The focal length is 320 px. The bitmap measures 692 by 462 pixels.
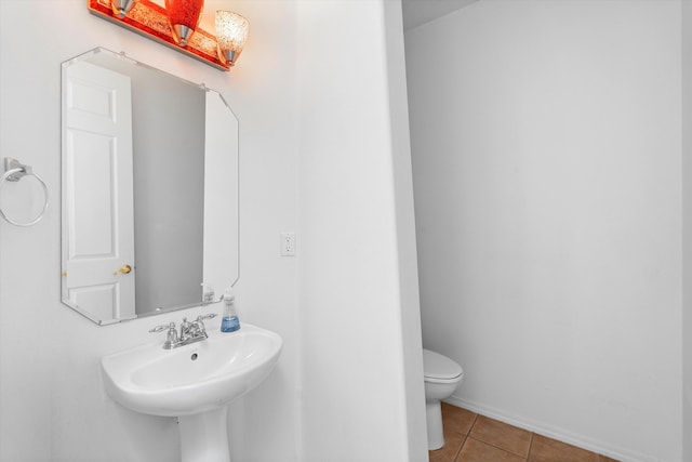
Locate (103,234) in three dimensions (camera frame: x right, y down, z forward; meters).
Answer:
(-0.75, 0.01, 1.00)

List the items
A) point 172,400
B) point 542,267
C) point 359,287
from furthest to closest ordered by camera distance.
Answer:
point 542,267 > point 359,287 > point 172,400

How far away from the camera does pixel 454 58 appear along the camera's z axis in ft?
7.13

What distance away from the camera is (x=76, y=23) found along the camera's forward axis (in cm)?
94

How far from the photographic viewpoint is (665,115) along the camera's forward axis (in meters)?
1.53

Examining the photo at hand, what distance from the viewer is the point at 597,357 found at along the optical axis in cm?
171

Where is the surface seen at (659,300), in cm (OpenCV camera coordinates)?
(150, 33, 155)

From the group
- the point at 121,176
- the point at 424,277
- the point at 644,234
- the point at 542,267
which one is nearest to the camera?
the point at 121,176

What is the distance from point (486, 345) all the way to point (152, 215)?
199 cm

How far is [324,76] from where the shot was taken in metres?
1.43

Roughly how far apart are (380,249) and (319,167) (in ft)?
1.59

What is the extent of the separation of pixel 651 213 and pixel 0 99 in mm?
2467

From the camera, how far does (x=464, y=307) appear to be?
215cm

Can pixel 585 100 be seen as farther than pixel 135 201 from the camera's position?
Yes

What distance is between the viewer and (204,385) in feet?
2.71

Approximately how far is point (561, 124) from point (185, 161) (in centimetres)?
191

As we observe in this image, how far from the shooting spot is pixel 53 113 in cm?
90

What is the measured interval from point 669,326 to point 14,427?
2461 mm

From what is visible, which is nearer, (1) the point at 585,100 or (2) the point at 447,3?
(1) the point at 585,100

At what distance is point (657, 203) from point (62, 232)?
2381 millimetres

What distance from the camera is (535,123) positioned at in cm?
187

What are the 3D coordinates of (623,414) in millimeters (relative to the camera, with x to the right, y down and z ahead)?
(1405, 931, 1642)

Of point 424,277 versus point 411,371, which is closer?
point 411,371
